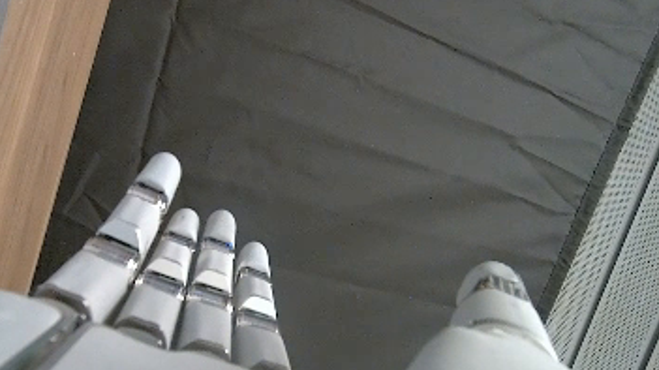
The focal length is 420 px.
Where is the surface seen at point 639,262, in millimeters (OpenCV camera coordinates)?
(933, 236, 1448)

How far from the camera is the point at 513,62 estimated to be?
0.771 metres

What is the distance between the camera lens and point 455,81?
29.05 inches

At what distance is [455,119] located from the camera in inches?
29.26

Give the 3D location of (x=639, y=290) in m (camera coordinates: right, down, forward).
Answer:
(0.919, 0.310, 1.412)

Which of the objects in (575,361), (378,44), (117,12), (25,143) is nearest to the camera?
(25,143)

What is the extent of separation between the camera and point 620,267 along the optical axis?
4.879ft

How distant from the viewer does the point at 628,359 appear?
4.443ft

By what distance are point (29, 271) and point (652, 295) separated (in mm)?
1618

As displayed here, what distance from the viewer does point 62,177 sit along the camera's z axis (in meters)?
0.540

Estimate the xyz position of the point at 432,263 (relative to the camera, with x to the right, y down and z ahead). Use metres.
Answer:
(0.172, 0.131, 0.752)

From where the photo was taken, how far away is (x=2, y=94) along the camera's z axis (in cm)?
32.0

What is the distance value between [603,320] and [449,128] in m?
1.097

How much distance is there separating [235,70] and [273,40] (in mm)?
67

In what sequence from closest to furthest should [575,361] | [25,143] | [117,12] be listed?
[25,143], [117,12], [575,361]

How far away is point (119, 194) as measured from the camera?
0.570 metres

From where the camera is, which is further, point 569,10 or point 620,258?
point 620,258

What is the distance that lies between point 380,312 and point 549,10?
523mm

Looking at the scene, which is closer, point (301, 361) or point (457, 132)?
point (301, 361)

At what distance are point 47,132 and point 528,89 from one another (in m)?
0.726

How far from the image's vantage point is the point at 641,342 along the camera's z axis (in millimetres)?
1345

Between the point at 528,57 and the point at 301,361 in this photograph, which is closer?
the point at 301,361

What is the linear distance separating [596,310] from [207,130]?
1.445 meters
